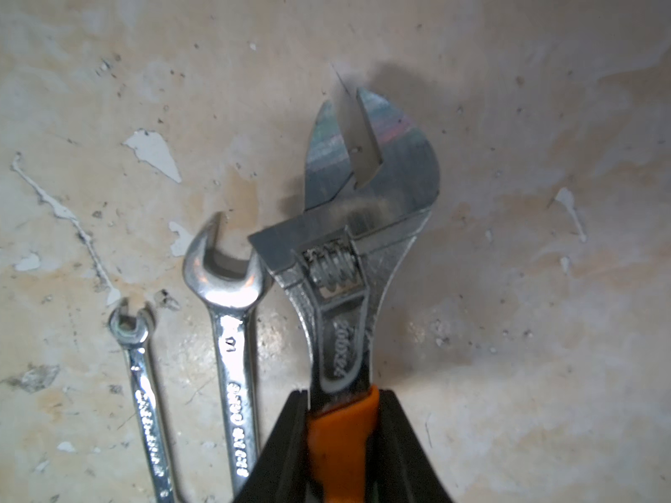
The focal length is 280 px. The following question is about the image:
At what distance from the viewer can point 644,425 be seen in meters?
0.122

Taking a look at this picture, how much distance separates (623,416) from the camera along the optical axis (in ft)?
0.396

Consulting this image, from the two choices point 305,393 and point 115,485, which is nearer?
point 305,393

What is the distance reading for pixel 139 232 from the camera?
0.097 metres

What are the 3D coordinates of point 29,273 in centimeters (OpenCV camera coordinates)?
(-11.2, 0.8, 10.0)

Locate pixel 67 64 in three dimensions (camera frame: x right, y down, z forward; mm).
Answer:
(-84, -55, 85)

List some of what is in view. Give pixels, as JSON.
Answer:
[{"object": "adjustable wrench", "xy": [361, 226]}]

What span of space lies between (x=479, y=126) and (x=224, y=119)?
8.3 cm

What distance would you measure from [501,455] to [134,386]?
15.3 cm

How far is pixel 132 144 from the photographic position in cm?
9.1

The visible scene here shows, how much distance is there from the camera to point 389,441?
66 mm

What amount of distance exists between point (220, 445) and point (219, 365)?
1.46 inches

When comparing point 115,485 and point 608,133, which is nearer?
point 608,133

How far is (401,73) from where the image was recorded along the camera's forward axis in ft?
0.292

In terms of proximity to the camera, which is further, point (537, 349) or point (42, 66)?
point (537, 349)

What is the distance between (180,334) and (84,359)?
4.1 centimetres

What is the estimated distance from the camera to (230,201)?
0.313 ft

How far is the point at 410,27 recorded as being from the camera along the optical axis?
86 millimetres
